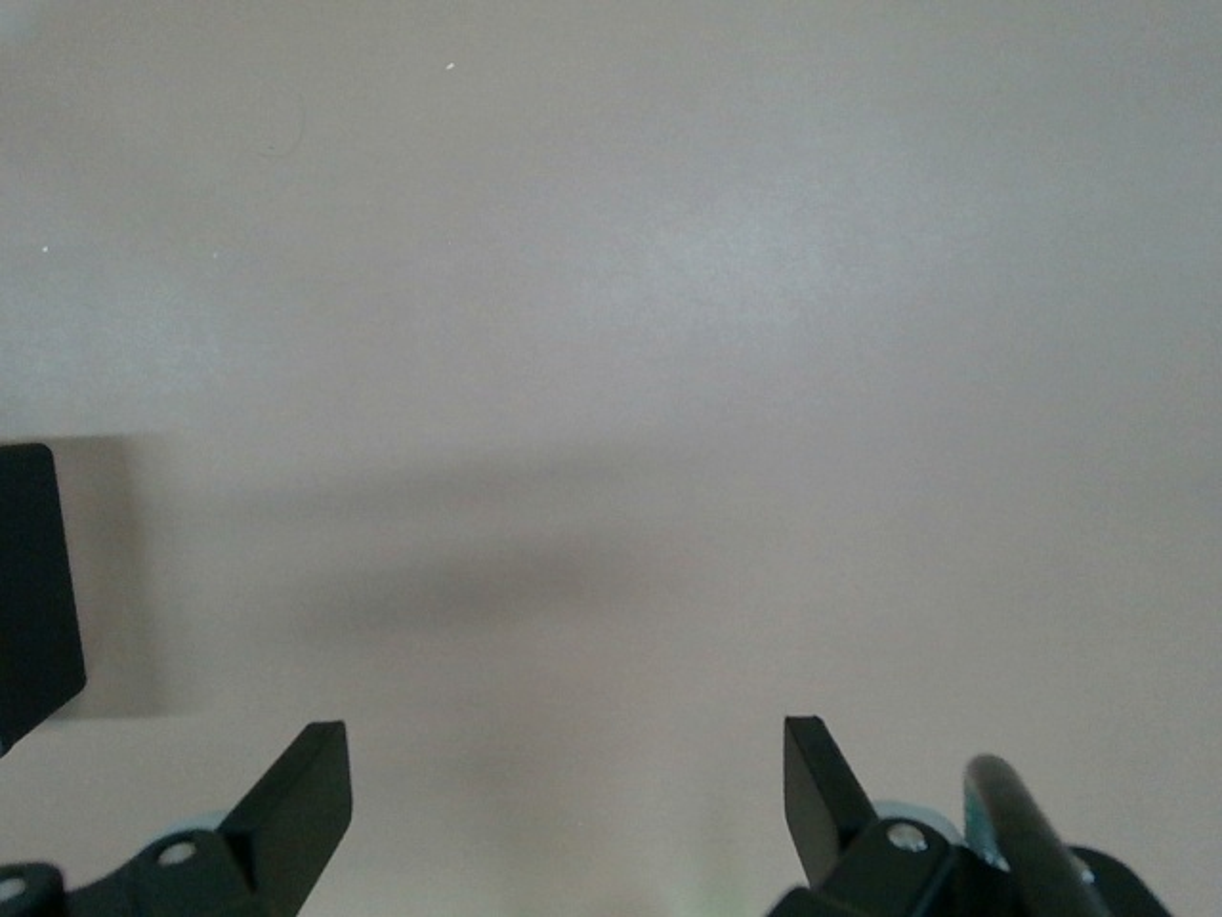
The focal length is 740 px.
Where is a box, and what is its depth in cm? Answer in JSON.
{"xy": [35, 595], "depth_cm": 58.2}
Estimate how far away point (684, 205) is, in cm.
58.3
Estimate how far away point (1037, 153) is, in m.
0.57
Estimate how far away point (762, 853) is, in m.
0.67
